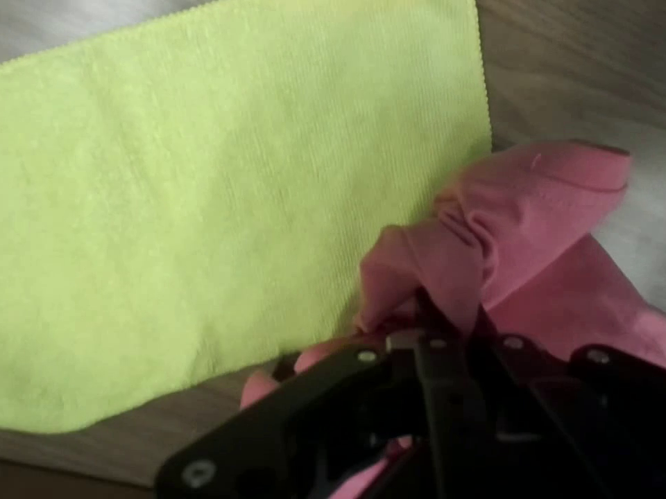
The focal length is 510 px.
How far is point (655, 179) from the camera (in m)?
0.254
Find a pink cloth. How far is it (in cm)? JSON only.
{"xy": [505, 255], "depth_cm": 17.4}
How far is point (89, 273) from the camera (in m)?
0.227
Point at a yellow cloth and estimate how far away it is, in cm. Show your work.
Location: (166, 172)
Edge pixels: (137, 26), (237, 367)
Size in pixels = √((237 − 137)² + (367 − 26)²) = 355 px
True size ≈ 15.8 cm
Distance = focal length × true size ÷ size in pixels = 510 × 15.8 ÷ 355 = 22.7 cm
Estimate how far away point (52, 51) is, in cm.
20.6
